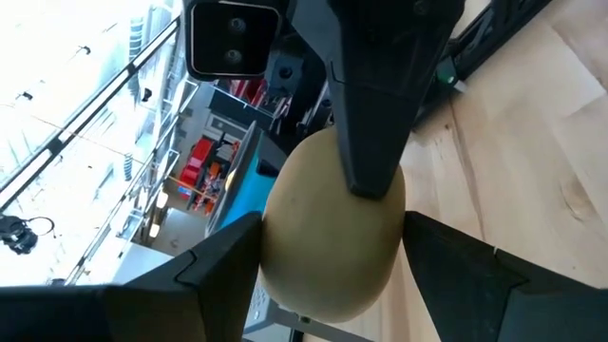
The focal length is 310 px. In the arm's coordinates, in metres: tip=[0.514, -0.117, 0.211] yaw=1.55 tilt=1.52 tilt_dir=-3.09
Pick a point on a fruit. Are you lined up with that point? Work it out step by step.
Fruit: at (327, 228)
Spot straight below the gripper: (334, 227)
Error right in the image ~ 0.006 m (measured in the arm's xy plane; from this camera angle, the point appears left of the landing spot)
Error up in the image ~ -0.015 m
Image right, in the arm's axes = (cos(yaw), sin(yaw)) = (cos(1.55), sin(1.55)) = (0.021, 1.000)
Image up, in the arm's axes = (-sin(yaw), cos(yaw)) = (-1.000, 0.021)
Move = error right * image right + error up * image up = 0.006 * (0.021, 1.000) + (-0.015) * (-1.000, 0.021) = (0.015, 0.006) m
Goal = tip + move = (0.514, -0.117) + (0.015, 0.006) = (0.529, -0.111) m
Distance to move = sqrt(0.015**2 + 0.006**2) = 0.016 m
Lined up (within 0.02 m)? 0.016 < 0.02, so yes
